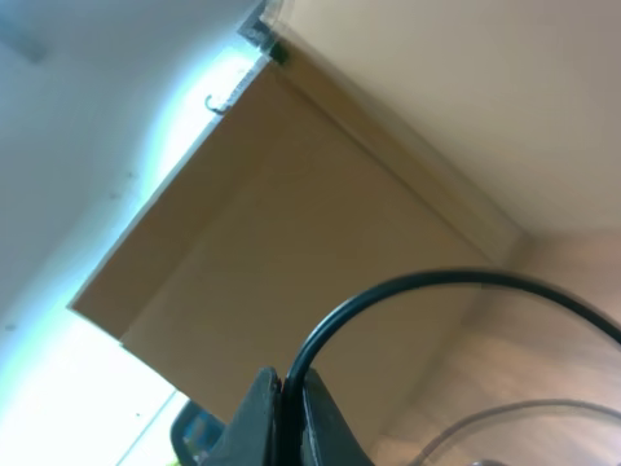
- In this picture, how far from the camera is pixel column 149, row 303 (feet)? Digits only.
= 2.9
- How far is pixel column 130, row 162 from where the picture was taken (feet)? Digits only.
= 7.0
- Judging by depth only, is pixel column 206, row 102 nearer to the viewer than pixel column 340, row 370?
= No
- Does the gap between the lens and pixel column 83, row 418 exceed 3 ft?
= Yes
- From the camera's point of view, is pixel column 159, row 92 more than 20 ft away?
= No
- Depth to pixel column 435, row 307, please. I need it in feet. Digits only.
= 3.3
